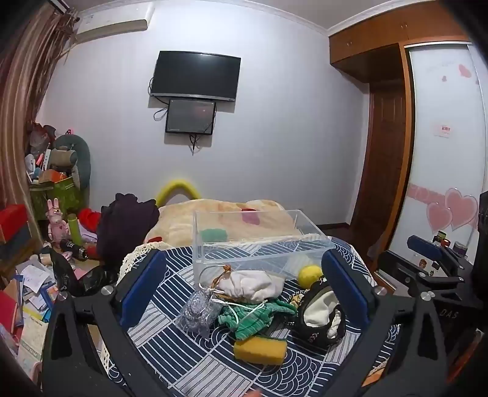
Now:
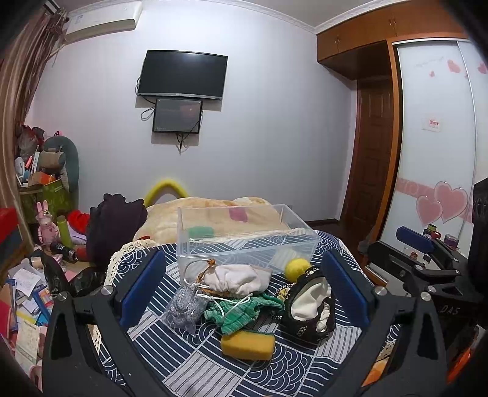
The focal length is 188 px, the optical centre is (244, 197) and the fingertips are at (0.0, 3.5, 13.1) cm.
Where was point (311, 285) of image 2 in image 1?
[324, 293]
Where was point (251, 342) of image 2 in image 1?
[264, 347]
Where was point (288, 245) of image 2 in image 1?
[302, 251]
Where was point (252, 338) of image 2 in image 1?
[264, 343]
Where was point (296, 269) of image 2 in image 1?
[310, 276]
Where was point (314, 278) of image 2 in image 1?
[328, 286]
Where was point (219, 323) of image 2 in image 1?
[233, 328]
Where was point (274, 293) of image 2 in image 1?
[286, 299]
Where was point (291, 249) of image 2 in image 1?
[304, 255]
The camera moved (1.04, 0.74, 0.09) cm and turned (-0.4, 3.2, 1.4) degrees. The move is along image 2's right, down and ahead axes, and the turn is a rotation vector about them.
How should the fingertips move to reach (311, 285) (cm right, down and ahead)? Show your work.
In image 1: (324, 293)
Lens distortion: too large to triangulate
Depth by eye ≈ 24.5 cm
Right of the camera ≈ 10.0 cm
Down from the camera ≈ 13.2 cm
From the fingertips = (right, down, depth) - fingertips = (10.0, 13.2, 24.5) - (0.0, 3.5, 13.1) = (10.0, 9.7, 11.4) cm
Between the fingers? no
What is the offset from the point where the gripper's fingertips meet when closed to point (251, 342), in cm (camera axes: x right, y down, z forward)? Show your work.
In image 1: (264, 347)
Lens distortion: too large to triangulate
Depth by eye ≈ 17.2 cm
Right of the camera ≈ 0.9 cm
Down from the camera ≈ 16.9 cm
From the fingertips = (right, down, depth) - fingertips = (0.9, 16.9, 17.2) - (0.0, 3.5, 13.1) = (0.9, 13.4, 4.1) cm
Between the fingers? no
